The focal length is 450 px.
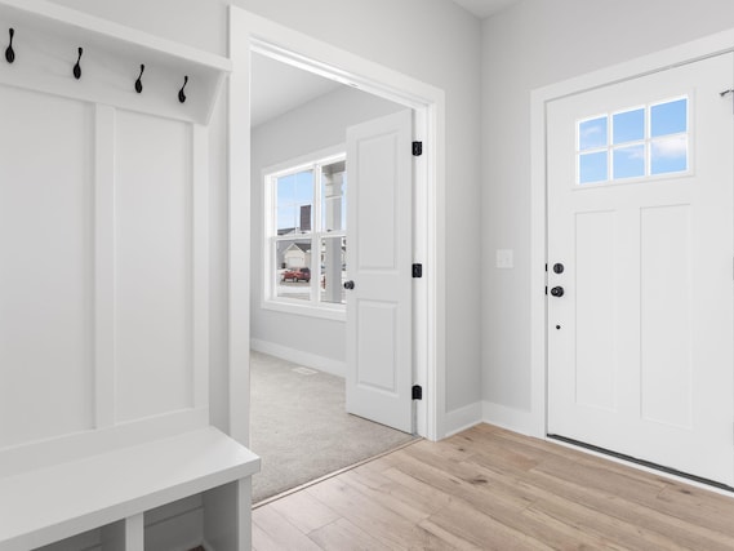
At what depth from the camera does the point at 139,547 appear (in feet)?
4.06

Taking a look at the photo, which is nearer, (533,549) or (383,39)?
(533,549)

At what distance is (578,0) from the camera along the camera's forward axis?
8.63 feet

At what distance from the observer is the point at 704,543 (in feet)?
5.72

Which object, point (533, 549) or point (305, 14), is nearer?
point (533, 549)

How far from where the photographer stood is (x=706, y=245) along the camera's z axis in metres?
2.20

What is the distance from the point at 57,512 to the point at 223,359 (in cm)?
78

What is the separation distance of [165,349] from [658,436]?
2435mm

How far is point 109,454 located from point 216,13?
1.71 m

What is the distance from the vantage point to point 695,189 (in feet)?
7.28

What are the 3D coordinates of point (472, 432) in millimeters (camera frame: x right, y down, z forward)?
(685, 1019, 2923)

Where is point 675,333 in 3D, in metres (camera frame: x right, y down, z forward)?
(1.58, 0.30, 2.30)

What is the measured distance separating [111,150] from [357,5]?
152 centimetres

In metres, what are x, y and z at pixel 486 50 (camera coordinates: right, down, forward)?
(0.83, -1.55, 3.12)

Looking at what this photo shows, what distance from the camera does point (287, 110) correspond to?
5.02 metres

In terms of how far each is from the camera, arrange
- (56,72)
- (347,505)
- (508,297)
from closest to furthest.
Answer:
(56,72) → (347,505) → (508,297)

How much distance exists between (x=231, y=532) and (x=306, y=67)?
6.64 ft

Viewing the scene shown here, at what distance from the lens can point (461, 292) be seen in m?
3.00

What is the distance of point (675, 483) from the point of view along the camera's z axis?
87.5 inches

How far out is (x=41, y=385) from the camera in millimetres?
1446

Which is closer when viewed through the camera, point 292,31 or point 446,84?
point 292,31

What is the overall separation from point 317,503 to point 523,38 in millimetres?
2965

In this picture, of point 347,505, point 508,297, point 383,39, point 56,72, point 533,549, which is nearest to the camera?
point 56,72
